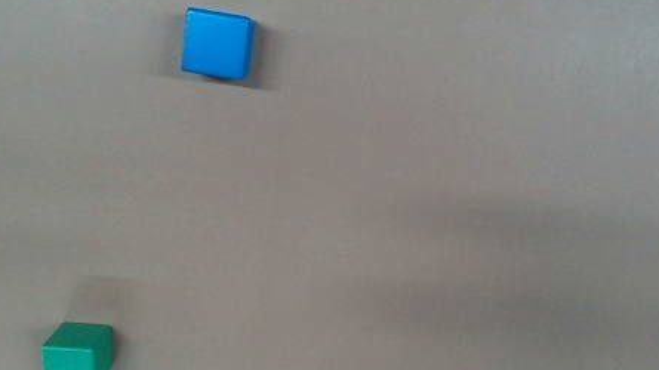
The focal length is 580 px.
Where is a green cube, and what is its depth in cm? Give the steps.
Location: (77, 357)
Edges: (42, 357), (113, 357)
Apparent span = 113 - 42 = 71 px
Actual span ≈ 6.7 cm
Depth = focal length * actual span / apparent span = 580 * 6.7 / 71 = 54.7 cm
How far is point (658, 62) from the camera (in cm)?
51.0
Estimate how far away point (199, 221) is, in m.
0.549
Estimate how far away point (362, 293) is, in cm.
57.2
